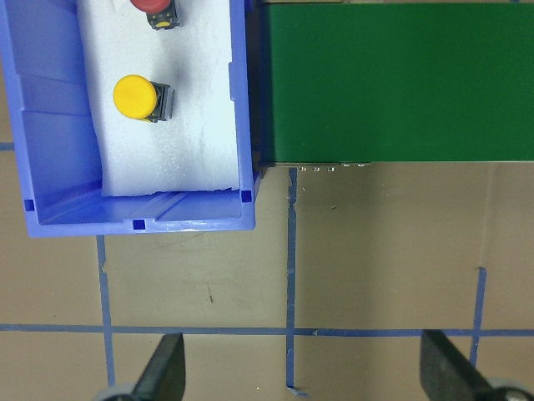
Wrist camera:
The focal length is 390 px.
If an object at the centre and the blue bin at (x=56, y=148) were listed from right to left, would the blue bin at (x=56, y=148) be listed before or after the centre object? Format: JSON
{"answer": "after"}
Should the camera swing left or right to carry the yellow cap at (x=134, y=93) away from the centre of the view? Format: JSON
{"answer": "right"}
